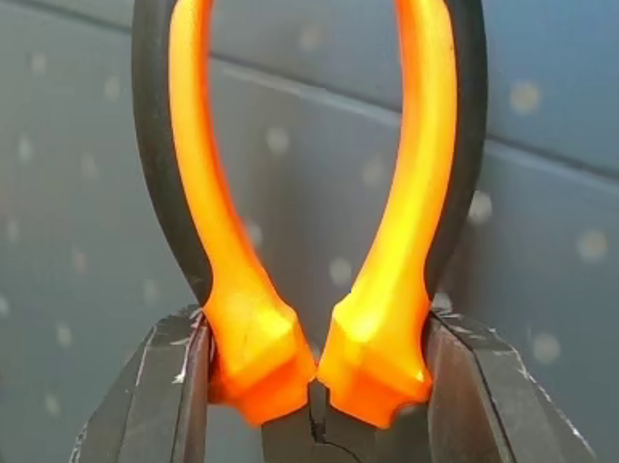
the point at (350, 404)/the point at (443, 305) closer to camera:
the point at (350, 404)
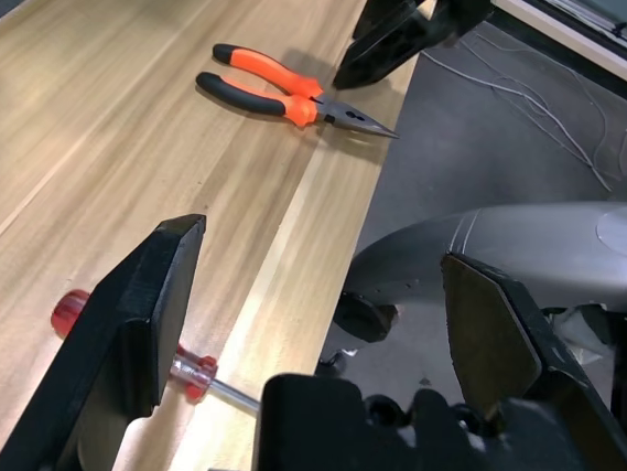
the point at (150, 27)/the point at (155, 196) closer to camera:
the point at (155, 196)
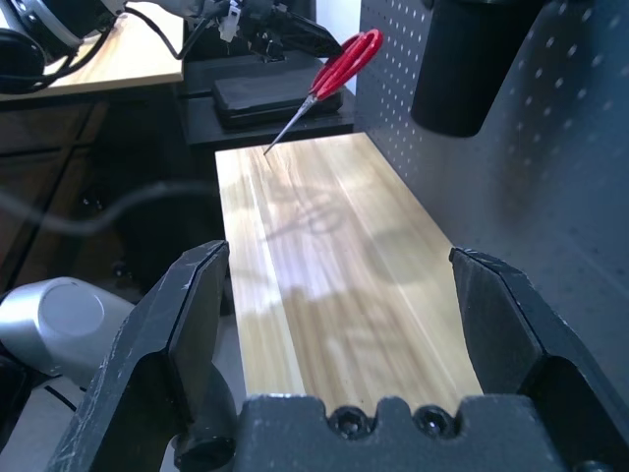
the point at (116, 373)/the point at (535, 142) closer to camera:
the point at (116, 373)
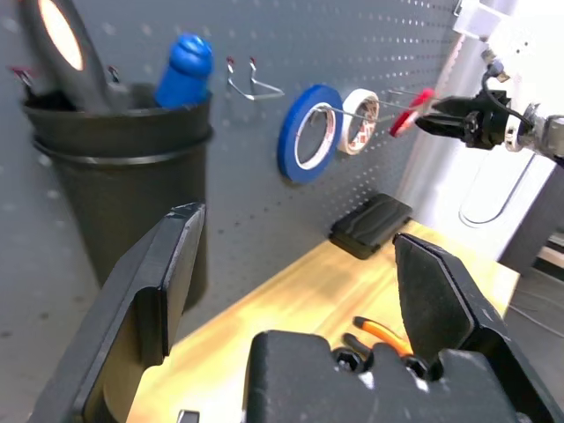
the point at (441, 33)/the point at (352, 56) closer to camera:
the point at (352, 56)
